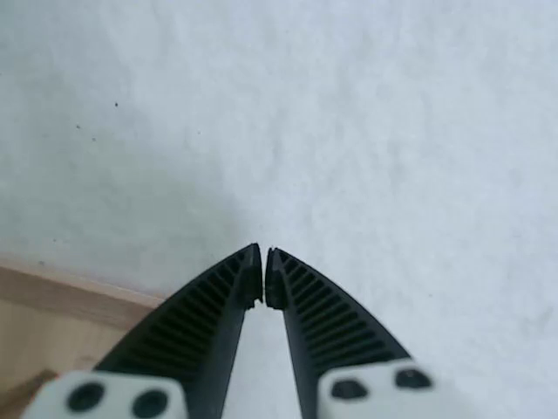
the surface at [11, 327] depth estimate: 0.138 m
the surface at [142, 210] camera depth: 0.137 m
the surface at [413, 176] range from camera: 0.143 m
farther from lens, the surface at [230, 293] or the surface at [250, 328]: The surface at [250, 328]
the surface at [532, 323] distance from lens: 0.153 m
